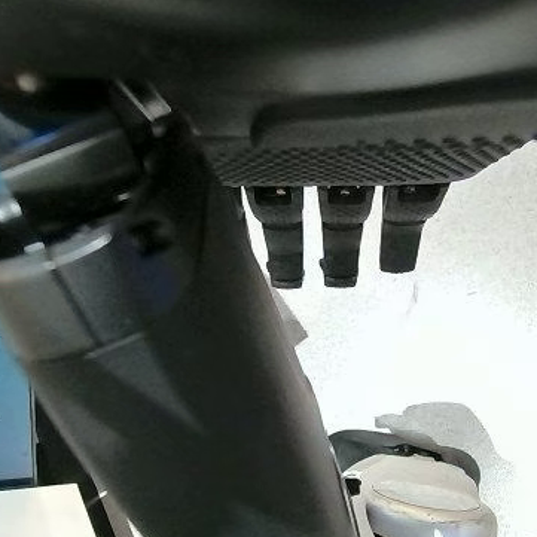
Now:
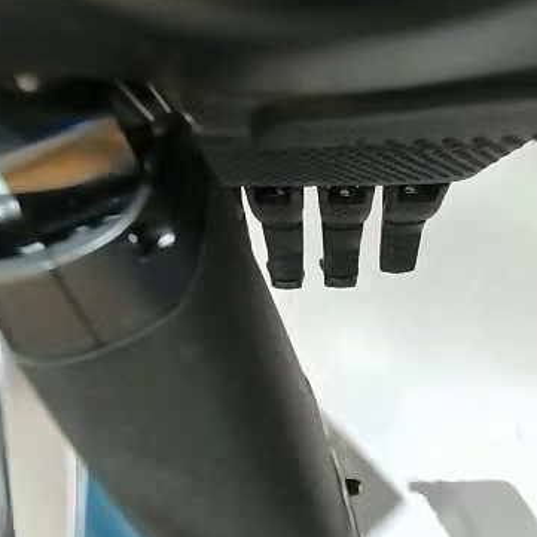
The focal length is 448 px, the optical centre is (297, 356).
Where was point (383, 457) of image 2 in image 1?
[299, 321]
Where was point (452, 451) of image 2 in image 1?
[359, 320]
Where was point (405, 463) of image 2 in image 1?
[317, 327]
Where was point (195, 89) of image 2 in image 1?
on the gripper
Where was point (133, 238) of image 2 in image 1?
on the gripper
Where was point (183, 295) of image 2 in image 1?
on the gripper
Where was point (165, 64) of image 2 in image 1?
on the gripper
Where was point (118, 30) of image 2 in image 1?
on the gripper
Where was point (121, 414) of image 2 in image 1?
on the gripper
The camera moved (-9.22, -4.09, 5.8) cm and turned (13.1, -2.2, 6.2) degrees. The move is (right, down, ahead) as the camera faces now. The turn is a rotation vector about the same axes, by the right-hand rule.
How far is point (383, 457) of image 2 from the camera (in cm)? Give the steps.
Match in image 1: (299, 321)
Lens distortion: small
Corrected for the turn = (299, 321) rotated by (-13.1, 2.2, -6.2) degrees = (318, 423)
Parallax in x = 318 - 383 = -65 px
Pixels from centre = 318 - 297 = 21 px
Depth = (focal length × move right - pixels from centre × move ahead) / parallax = (448 × (-9.22) - 21 × 5.8) / (-65) = (-4130.56 - 121.8) / (-65) = -4252.36 / (-65) = 65.4 cm
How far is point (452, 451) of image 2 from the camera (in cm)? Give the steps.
Match in image 1: (359, 320)
Lens distortion: small
Corrected for the turn = (359, 320) rotated by (-13.1, 2.2, -6.2) degrees = (378, 415)
Parallax in x = 378 - 452 = -74 px
Pixels from centre = 378 - 297 = 81 px
Depth = (focal length × move right - pixels from centre × move ahead) / parallax = (448 × (-9.22) - 81 × 5.8) / (-74) = (-4130.56 - 469.8) / (-74) = -4600.36 / (-74) = 62.2 cm
